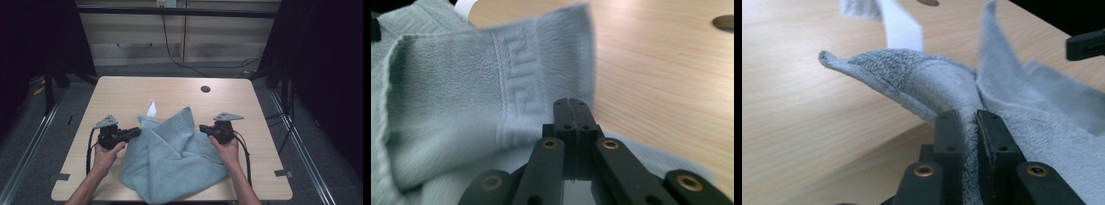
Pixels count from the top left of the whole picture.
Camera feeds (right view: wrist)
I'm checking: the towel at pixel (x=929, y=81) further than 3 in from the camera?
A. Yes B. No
A.
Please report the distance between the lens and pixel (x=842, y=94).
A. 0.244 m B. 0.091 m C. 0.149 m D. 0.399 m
A.
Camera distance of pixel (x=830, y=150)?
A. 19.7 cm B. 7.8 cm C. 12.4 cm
A.
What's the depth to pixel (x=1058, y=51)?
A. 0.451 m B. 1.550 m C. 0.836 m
A.
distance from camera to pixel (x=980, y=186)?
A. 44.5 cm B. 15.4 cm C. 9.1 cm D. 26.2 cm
C.
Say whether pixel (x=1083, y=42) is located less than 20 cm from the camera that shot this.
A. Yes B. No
B.
